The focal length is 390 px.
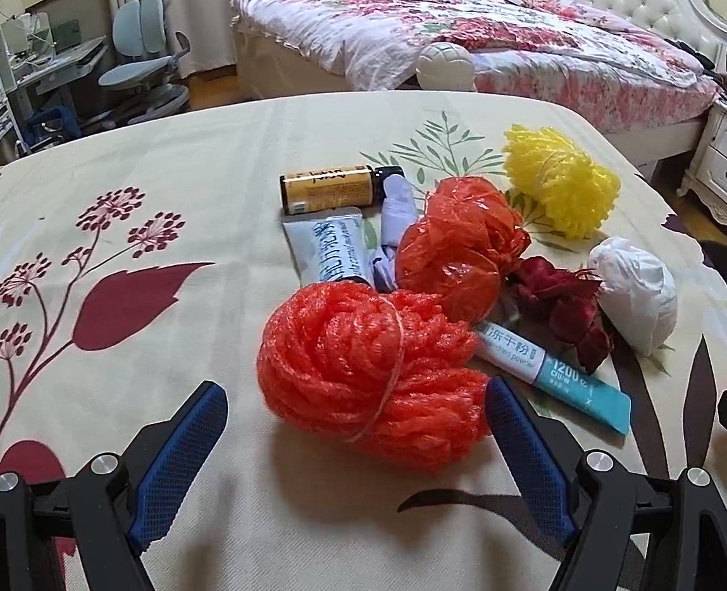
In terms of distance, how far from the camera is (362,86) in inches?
23.44

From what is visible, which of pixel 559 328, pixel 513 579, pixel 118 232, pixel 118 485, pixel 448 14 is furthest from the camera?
pixel 448 14

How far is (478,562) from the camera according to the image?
0.103 metres

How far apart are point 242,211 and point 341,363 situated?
15.7cm

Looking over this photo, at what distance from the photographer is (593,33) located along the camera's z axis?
95.0 cm

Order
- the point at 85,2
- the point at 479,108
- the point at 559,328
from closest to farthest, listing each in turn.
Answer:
the point at 559,328 → the point at 479,108 → the point at 85,2

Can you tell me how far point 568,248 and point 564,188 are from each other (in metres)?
0.036

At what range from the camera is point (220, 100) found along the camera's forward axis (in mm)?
2018

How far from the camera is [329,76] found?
2.324 feet

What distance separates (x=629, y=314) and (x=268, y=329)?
15.0 centimetres

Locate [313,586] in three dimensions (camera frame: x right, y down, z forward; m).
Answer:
(-0.015, 0.094, 0.099)

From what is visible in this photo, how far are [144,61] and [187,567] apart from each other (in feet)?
8.038

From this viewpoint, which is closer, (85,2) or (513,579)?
(513,579)

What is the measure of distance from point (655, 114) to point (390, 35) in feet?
3.212

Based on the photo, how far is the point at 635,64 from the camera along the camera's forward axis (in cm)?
78.2

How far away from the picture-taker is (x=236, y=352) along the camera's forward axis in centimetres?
15.8

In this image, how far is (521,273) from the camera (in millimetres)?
167

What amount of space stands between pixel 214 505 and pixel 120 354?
87mm

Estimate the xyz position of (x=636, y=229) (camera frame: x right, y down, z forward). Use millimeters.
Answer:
(192, -44, 220)

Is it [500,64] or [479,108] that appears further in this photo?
[500,64]

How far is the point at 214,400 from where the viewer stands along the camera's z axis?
10.7cm

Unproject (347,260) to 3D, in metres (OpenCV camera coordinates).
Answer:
(-0.006, -0.014, 0.150)

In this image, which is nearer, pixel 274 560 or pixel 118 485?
pixel 118 485
